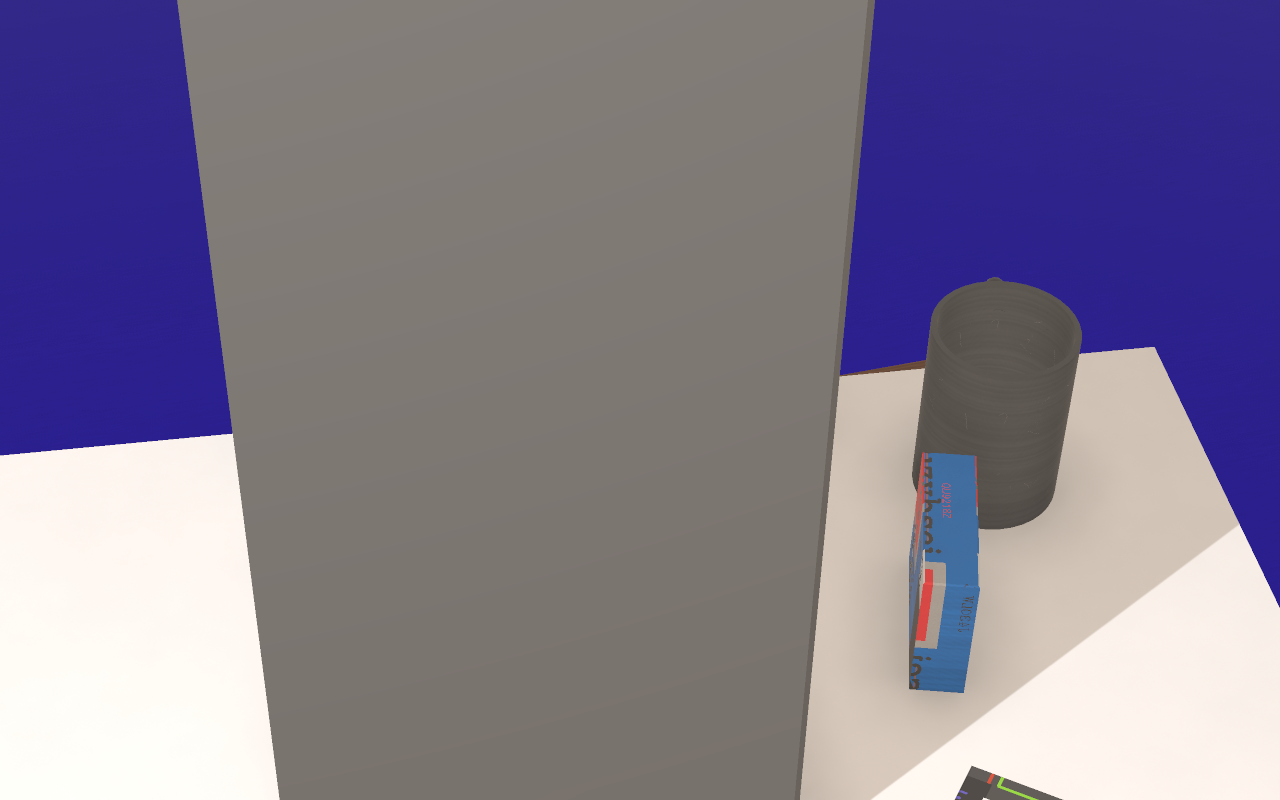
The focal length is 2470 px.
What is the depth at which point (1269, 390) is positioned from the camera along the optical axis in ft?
8.727

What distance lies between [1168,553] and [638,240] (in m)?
0.494

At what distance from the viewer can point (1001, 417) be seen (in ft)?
3.933

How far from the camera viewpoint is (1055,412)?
120.9 cm

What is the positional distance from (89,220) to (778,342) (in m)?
2.085

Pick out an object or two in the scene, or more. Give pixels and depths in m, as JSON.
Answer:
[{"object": "box", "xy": [943, 573], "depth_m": 1.124}]

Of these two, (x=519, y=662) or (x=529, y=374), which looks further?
(x=519, y=662)

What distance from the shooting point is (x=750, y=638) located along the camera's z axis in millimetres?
990

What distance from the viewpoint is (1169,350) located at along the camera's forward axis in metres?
2.707

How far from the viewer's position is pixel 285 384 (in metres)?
0.863

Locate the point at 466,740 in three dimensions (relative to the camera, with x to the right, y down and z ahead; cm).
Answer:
(-7.1, 13.9, 100.5)

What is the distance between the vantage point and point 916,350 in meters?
2.700

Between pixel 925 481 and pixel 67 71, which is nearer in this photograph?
pixel 925 481

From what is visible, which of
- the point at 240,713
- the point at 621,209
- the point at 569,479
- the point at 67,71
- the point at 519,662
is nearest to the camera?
the point at 621,209

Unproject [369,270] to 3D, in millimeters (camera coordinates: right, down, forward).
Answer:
(-92, -44, 835)

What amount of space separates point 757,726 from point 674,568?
0.350ft

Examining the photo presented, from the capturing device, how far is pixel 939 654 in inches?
45.29

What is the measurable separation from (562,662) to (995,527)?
0.342 m
